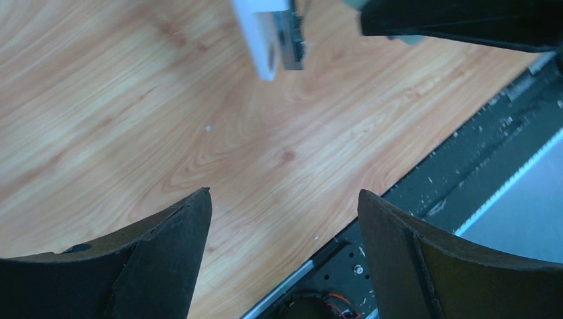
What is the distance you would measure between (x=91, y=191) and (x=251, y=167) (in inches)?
6.09

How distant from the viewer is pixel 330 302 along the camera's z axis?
34.4cm

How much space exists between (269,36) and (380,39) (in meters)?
0.216

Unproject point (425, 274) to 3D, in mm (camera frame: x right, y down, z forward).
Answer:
(38, 30, 77)

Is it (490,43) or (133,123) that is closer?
(490,43)

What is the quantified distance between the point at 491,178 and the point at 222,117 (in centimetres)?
38.4

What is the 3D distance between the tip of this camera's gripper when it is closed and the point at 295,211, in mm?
187

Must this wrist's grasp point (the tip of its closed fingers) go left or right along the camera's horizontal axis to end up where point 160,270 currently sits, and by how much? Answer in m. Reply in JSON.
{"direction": "left", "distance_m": 0.038}

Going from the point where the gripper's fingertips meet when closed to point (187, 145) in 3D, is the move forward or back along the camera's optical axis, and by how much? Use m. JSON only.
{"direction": "forward", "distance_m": 0.140}

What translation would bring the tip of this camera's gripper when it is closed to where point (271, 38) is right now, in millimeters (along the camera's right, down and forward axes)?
(-8, -93, 25)

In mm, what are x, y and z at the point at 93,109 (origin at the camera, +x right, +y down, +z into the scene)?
(-177, -49, 261)

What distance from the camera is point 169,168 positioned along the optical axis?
28.7cm

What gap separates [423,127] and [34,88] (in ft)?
1.364

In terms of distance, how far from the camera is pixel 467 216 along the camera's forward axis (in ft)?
1.316

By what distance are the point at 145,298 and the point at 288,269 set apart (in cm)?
27.6

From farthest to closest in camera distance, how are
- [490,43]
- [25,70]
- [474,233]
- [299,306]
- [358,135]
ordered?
[474,233], [358,135], [299,306], [25,70], [490,43]

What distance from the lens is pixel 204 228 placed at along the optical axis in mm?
136

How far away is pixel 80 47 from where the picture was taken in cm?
25.3

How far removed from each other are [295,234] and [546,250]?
0.431 metres

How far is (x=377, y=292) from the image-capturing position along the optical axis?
117 millimetres

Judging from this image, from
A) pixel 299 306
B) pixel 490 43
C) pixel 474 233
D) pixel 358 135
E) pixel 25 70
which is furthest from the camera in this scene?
pixel 474 233

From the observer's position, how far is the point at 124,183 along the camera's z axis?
0.907 feet

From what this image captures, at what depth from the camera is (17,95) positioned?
24.4 centimetres

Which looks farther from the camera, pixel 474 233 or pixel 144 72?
pixel 474 233

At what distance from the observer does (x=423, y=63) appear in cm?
35.8

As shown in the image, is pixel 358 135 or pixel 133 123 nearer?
pixel 133 123

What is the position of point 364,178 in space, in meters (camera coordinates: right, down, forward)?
(0.096, 0.020, 0.353)
